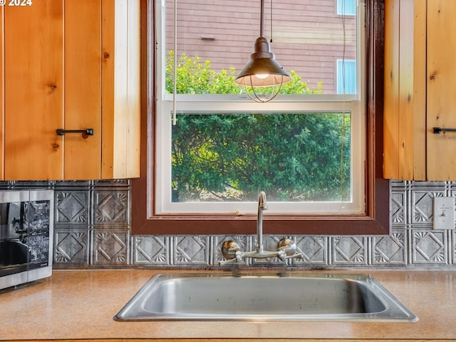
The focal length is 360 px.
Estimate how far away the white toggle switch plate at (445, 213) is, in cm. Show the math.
Endpoints: (443, 196), (443, 229)
Actual size ≈ 14.2 cm
Size in the image = 229 - 196 = 33 px
Depth = focal length × actual size / size in the image = 360 × 14.2 / 33 = 154.9 cm
